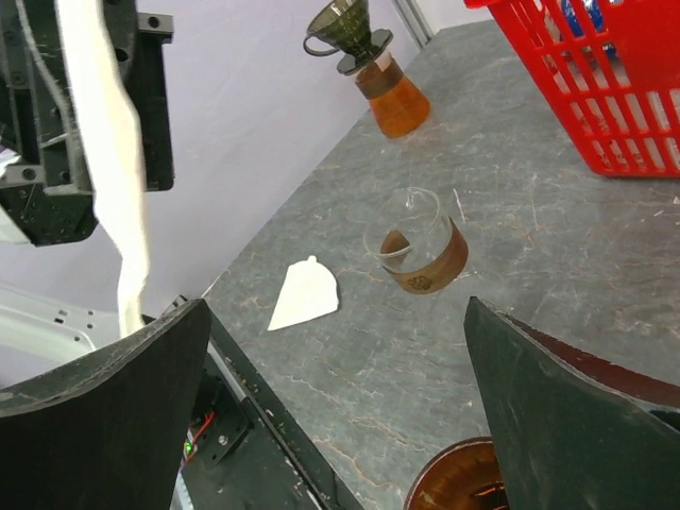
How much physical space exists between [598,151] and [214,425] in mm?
511

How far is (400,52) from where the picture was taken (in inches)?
37.41

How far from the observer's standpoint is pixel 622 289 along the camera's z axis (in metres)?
0.37

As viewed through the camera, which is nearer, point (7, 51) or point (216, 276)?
point (7, 51)

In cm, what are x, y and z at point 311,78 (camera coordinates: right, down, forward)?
(-5.3, -33.5, 86.5)

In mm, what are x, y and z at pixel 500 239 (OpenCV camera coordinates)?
(169, -16, 479)

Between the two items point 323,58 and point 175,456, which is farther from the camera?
point 323,58

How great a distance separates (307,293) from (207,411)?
7.63 inches

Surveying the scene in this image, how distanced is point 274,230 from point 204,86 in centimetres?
26.8

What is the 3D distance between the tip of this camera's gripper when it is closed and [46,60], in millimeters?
173

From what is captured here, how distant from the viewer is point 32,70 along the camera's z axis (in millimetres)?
216

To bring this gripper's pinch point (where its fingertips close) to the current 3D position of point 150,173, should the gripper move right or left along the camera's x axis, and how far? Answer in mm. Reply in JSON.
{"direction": "left", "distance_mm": 99}

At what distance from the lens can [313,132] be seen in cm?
89.6

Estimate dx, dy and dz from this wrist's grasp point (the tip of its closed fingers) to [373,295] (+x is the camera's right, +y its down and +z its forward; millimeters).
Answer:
(41, 30, 394)

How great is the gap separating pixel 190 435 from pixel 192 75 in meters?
0.56

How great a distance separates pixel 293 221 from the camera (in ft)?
2.55

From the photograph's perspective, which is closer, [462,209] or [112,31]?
[112,31]

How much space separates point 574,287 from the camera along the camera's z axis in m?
0.40

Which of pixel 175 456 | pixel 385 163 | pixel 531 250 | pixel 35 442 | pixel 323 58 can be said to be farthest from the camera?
pixel 323 58

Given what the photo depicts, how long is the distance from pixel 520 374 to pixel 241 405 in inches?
19.86

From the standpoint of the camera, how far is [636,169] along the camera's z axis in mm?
406

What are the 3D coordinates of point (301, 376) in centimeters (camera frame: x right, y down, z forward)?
(-4.5, 14.1, 52.9)

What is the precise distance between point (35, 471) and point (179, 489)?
1.767 feet

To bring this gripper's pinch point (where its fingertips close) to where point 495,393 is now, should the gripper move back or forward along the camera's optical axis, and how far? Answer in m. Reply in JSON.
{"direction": "back", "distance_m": 0.030}

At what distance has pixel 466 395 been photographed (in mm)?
392

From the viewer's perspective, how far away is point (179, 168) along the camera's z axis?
30.94 inches

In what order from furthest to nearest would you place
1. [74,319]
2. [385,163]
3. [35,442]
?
1. [385,163]
2. [74,319]
3. [35,442]
